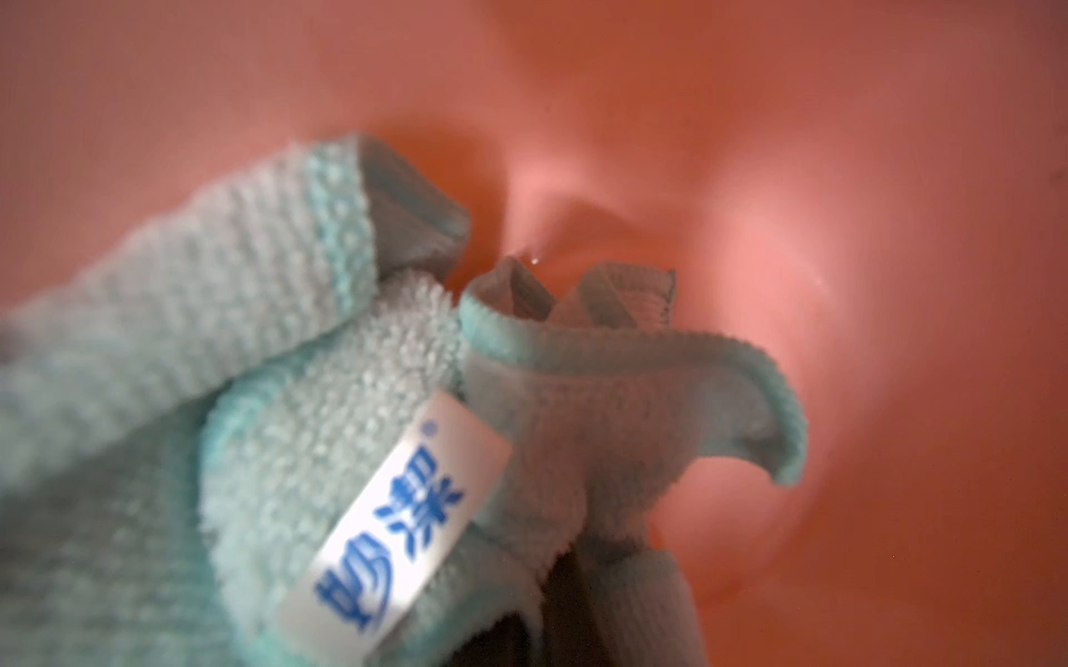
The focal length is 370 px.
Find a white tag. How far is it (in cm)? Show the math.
Location: (395, 536)
Endpoints: (351, 505), (437, 568)
Size in the image = sqrt((437 - 351)^2 + (568 - 505)^2) = 107 px
Real size: about 1.7 cm
Depth = focal length * real size / size in the image = 370 * 1.7 / 107 = 5.9 cm
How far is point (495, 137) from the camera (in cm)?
8.5
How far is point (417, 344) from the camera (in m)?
0.065
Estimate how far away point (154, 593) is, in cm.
5.3
